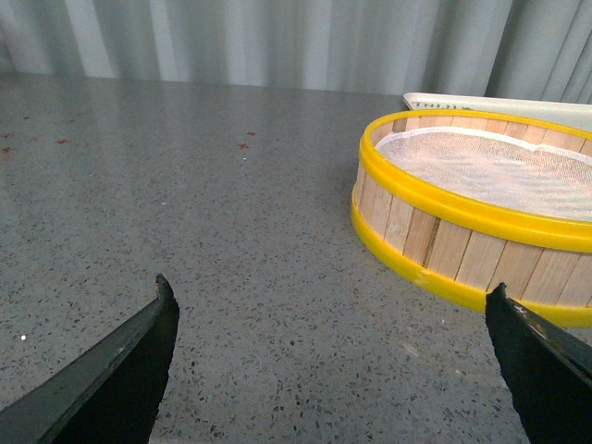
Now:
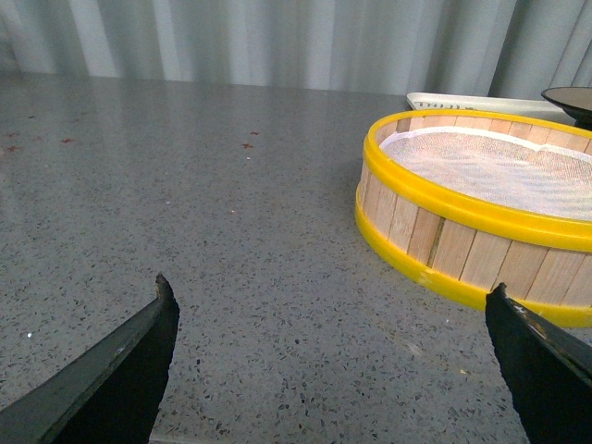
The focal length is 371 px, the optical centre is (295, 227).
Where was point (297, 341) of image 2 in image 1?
[292, 343]
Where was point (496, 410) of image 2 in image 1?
[491, 410]
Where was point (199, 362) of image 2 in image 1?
[194, 364]
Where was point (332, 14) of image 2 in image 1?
[329, 14]
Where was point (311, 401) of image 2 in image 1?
[306, 403]
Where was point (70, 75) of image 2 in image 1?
[67, 76]
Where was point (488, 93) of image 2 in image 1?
[485, 93]
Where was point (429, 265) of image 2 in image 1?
[425, 265]
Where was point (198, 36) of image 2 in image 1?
[195, 37]
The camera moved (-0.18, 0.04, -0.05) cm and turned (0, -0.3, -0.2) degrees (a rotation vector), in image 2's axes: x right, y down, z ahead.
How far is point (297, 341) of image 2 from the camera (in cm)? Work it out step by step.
In image 1: (292, 343)
Lens distortion: small
Corrected for the turn = (292, 343) rotated by (0, 0.3, 0.2) degrees = (294, 343)
Parallax in x = 294 - 297 = -3 px, too small to triangulate
Depth ≈ 19.5 cm
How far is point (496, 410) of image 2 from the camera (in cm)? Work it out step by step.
In image 1: (491, 410)
Lens distortion: small
Corrected for the turn = (491, 410) rotated by (0, 0.3, 0.2) degrees = (493, 411)
Parallax in x = 493 - 496 = -3 px, too small to triangulate
Depth ≈ 16.7 cm
